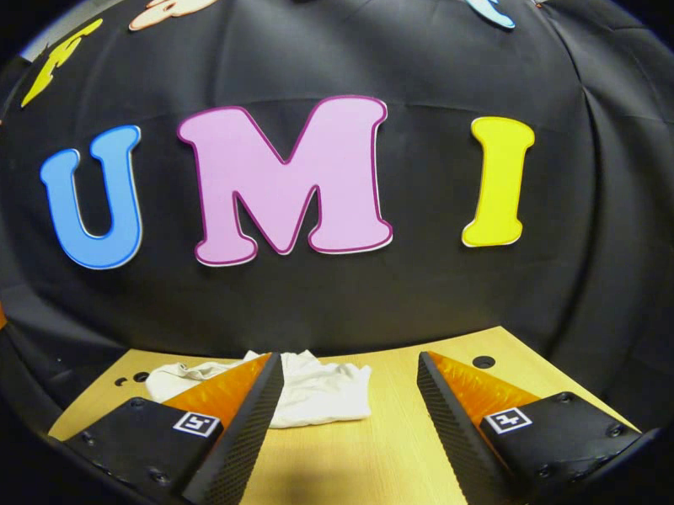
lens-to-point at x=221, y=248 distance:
459 mm.
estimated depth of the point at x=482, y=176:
479 mm.
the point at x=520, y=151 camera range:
466 mm.
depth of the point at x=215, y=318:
535 mm.
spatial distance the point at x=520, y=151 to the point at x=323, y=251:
501 mm.
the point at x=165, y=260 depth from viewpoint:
460 mm.
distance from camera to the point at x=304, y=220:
461 mm.
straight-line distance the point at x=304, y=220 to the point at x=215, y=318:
317 mm.
